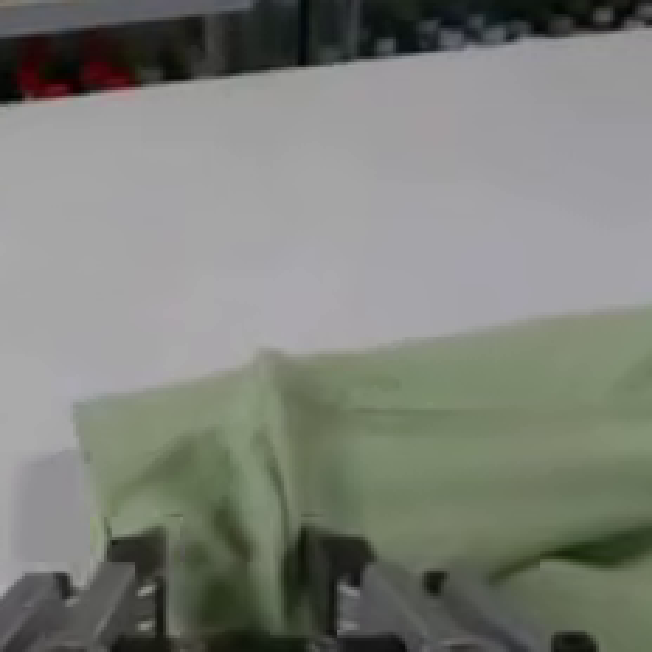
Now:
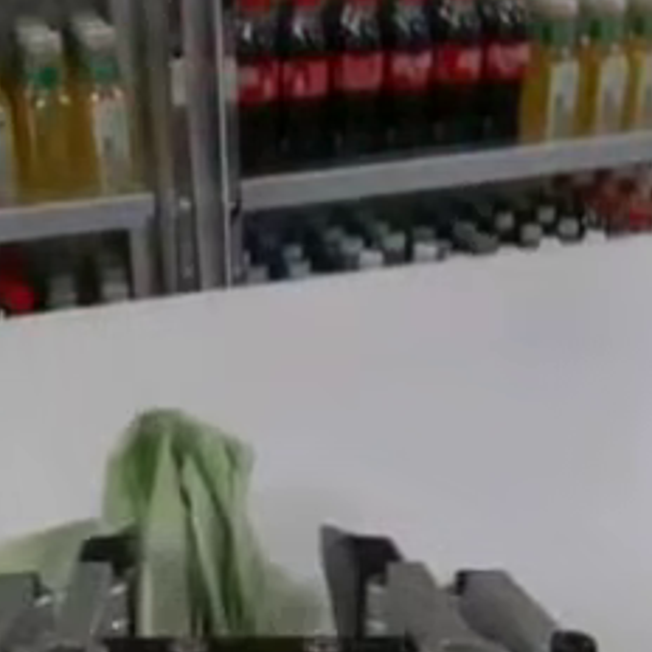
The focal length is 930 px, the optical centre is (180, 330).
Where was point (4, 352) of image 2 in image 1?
[225, 112]
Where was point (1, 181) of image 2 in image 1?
out of view
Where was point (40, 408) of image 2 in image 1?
[297, 163]
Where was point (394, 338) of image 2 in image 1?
[636, 100]
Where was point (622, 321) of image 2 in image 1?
out of view
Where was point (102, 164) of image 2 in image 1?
out of view
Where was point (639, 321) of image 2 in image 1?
out of view
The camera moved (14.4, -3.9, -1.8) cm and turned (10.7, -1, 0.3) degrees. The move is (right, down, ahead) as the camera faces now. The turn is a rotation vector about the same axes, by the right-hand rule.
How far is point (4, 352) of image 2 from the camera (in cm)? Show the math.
In image 1: (225, 112)
Lens distortion: small
Corrected for the turn = (225, 112) rotated by (-10.7, 1, -0.3) degrees = (239, 289)
Parallax in x = 239 - 4 = 235 px
Pixels from centre = 239 - 180 = 59 px
Depth = (focal length * move right - pixels from centre * move ahead) / parallax = (930 * 14.4 - 59 * (-1.8)) / 235 = (13392 - (-106.2)) / 235 = 13498.2 / 235 = 57.4 cm
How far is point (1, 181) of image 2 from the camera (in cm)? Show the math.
In image 1: out of view, so can't triangulate
Depth by eye ~ 111.3 cm
